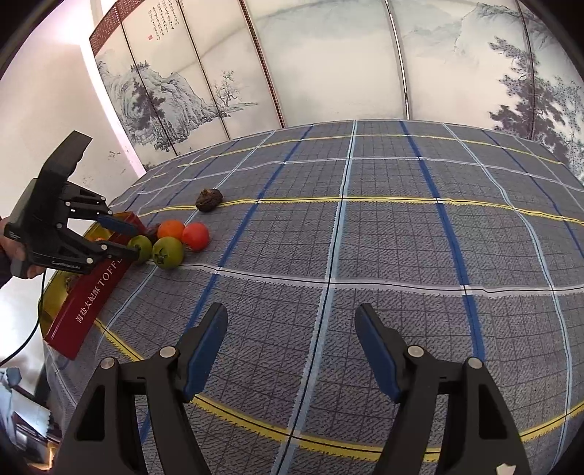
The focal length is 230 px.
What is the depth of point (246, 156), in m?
0.43
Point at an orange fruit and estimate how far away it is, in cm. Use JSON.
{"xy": [173, 228], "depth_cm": 24.2}
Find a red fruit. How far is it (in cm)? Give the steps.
Pixel: (195, 235)
Endpoints: (187, 245), (206, 226)
Span in the image = sqrt((206 - 187)**2 + (245 - 226)**2) = 27 px
Actual span ~ 2.8 cm
Distance from the camera = focal length * actual span / span in the image = 230 * 2.8 / 27 = 23.9 cm
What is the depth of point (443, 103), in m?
0.51
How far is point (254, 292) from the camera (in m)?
0.18
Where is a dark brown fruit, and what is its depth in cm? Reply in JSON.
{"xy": [210, 198], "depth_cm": 28.2}
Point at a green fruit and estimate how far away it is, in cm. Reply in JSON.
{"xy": [167, 251], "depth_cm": 20.8}
